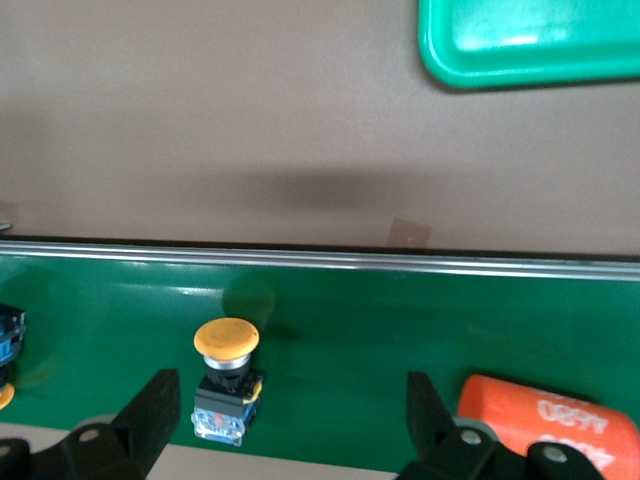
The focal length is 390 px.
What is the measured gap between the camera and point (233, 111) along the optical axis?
28.4 centimetres

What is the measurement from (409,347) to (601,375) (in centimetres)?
11.1

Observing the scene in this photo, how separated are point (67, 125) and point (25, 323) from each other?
15.7 centimetres

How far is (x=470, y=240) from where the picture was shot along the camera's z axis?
0.28 metres

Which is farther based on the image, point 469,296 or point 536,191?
point 536,191

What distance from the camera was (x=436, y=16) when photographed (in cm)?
23.0

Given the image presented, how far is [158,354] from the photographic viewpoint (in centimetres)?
27.2

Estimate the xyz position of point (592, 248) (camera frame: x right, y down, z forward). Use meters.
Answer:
(0.189, 0.005, 0.269)

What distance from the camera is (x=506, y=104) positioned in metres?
0.25

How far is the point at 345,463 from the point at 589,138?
0.27 m

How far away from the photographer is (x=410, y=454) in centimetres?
25.9

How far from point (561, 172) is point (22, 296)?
0.39 metres

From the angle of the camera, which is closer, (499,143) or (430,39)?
(430,39)

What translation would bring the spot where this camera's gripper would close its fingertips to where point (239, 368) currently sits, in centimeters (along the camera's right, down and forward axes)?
(-4.2, 2.2, 8.3)

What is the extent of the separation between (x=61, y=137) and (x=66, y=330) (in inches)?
6.13

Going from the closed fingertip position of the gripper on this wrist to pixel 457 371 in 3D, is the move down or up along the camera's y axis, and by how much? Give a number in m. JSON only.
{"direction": "down", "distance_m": 0.020}

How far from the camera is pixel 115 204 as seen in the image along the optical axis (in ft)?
1.06

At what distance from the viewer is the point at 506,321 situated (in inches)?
8.81

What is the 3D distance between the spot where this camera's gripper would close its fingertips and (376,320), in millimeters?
86

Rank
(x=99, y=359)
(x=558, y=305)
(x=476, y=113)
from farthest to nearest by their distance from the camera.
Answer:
1. (x=99, y=359)
2. (x=476, y=113)
3. (x=558, y=305)

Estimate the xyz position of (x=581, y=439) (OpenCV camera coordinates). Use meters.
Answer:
(0.140, 0.107, 0.207)

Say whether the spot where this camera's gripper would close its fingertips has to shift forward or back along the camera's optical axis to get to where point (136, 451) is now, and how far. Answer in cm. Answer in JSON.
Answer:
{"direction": "back", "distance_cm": 4.9}

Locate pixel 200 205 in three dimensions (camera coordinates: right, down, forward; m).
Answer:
(-0.098, -0.029, 0.310)

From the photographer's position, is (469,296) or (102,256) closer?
(469,296)

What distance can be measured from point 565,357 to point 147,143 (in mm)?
324

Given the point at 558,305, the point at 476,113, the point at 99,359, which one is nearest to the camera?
the point at 558,305

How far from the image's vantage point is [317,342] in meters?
0.25
